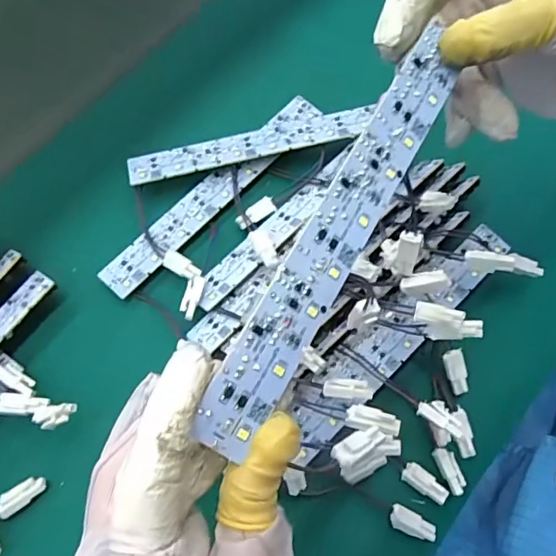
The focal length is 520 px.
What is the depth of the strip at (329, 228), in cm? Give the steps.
Opposite edges: (440, 28), (207, 448)
Real size ≈ 17.5 cm
Apparent size = sqrt((440 - 207)^2 + (448 - 28)^2) = 480 px
Distance = focal length * real size / apparent size = 520 * 17.5 / 480 = 19.0 cm
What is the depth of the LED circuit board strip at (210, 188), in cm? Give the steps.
Opposite edges: (109, 290), (310, 104)
Real size ≈ 18.7 cm
Apparent size = sqrt((310 - 109)^2 + (290 - 104)^2) = 274 px
Distance = focal length * real size / apparent size = 520 * 18.7 / 274 = 35.5 cm
